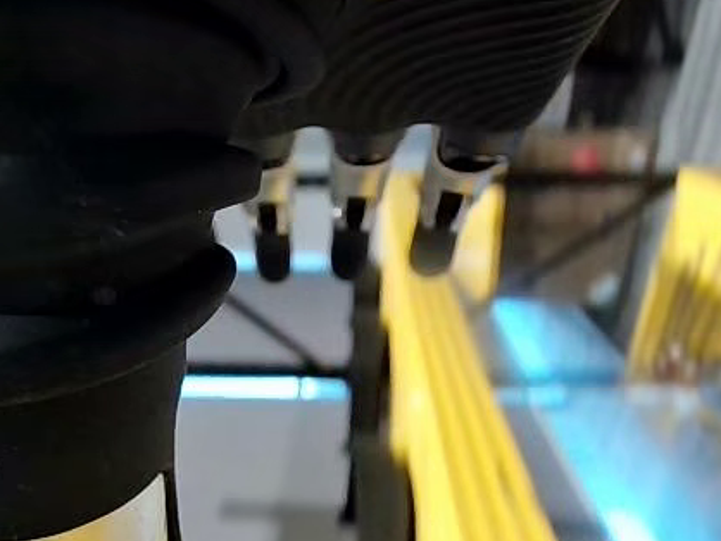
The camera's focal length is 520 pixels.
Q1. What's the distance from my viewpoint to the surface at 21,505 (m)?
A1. 0.064 m

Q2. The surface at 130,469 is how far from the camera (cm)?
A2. 7.2 cm

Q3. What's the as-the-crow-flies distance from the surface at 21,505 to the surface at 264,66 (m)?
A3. 0.067 m

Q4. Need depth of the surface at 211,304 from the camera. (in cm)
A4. 7.2 cm

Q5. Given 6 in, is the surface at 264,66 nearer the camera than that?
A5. Yes

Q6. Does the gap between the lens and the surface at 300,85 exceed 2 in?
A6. Yes

